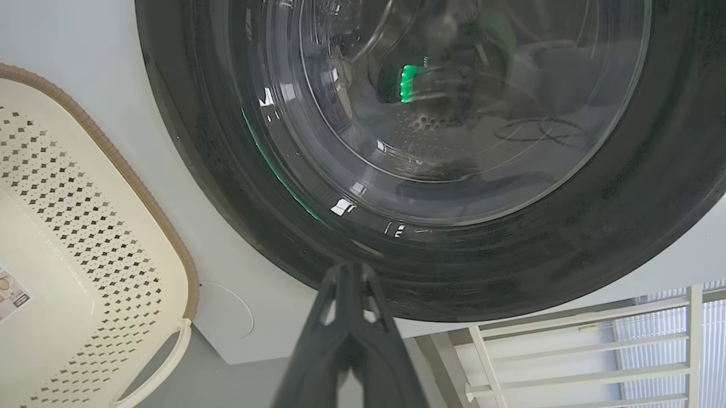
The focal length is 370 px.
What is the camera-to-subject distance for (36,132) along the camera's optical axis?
0.331 metres

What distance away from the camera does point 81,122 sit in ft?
1.082

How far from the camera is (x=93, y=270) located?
396 mm

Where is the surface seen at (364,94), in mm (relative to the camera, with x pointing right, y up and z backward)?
(1, 98, -331)

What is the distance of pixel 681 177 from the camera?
0.258m

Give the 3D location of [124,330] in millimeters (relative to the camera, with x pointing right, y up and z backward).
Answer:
(-246, -131, -369)

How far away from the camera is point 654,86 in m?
0.247

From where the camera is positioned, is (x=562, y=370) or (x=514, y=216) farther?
(x=562, y=370)

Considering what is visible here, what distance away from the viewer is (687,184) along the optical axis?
0.258 metres

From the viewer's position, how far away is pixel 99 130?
33.9 cm

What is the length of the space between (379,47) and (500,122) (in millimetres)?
122

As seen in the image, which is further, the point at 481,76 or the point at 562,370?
the point at 562,370

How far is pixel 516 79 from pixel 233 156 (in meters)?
0.243

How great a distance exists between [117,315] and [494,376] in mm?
1288

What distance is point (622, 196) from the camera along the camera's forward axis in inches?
10.89

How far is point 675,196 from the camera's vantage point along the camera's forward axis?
263mm

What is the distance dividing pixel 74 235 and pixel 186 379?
0.230 m

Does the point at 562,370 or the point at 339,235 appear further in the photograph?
the point at 562,370

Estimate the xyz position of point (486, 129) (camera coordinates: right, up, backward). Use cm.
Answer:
(10.7, 6.4, -32.0)

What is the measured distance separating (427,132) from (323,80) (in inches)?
4.13

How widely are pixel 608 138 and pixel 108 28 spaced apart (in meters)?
0.416
